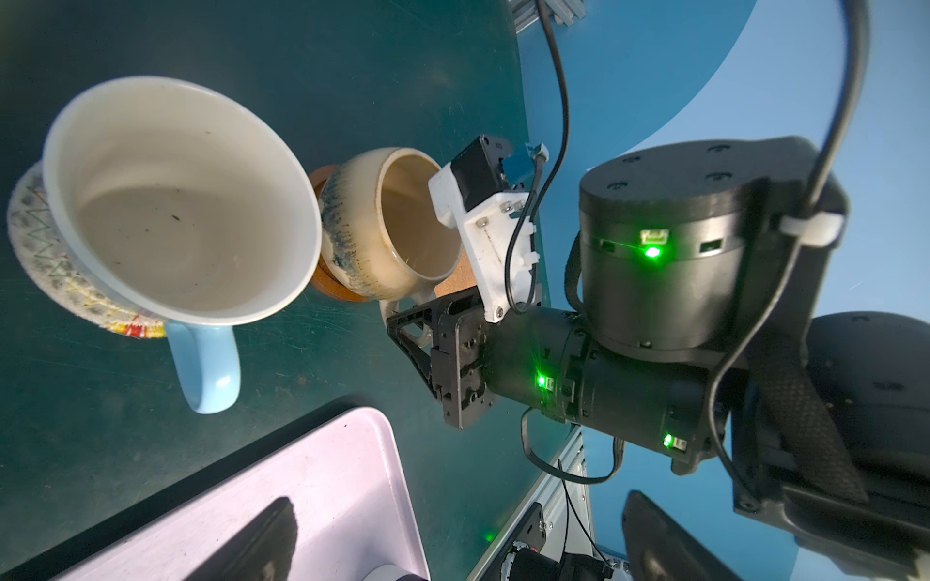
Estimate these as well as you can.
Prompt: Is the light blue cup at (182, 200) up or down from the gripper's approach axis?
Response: Up

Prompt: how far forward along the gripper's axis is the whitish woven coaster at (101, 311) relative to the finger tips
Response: 9.4 centimeters

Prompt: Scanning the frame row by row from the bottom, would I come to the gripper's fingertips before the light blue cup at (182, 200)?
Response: Yes

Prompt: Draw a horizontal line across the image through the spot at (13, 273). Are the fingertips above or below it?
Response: Below

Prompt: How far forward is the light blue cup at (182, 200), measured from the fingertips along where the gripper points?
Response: 13.7 centimeters

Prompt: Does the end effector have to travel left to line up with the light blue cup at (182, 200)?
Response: Yes

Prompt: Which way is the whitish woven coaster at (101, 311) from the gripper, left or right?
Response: Left

